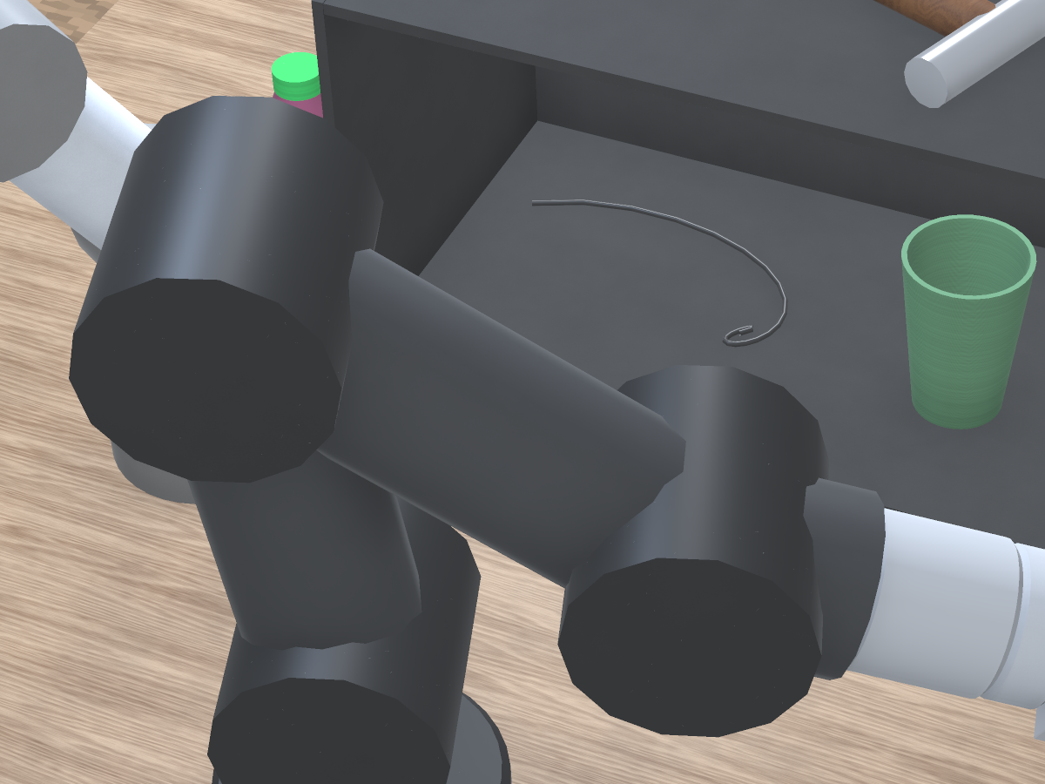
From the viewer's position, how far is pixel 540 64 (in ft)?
4.75

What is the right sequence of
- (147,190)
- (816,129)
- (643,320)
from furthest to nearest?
(643,320) > (816,129) > (147,190)

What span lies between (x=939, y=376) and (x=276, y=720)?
46.3 centimetres

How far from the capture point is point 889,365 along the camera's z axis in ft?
5.32

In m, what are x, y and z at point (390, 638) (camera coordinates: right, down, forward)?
(-0.058, 0.108, 1.272)

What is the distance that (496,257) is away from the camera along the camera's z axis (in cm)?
170.5

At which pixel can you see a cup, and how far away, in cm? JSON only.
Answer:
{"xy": [960, 327], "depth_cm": 152.1}

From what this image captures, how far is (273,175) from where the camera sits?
1.16 meters

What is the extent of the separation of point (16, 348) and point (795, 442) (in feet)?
1.96

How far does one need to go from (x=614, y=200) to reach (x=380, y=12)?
0.30 metres

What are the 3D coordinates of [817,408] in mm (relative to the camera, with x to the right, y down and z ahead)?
(162, 9, 1597)

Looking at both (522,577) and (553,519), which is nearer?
(553,519)

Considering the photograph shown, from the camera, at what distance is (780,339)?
1.64 m

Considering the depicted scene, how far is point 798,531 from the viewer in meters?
1.20

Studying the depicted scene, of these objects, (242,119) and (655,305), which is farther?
(655,305)

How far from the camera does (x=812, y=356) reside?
162.9 cm

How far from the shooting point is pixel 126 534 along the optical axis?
1.55 meters

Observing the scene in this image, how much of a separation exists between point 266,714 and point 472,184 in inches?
21.41
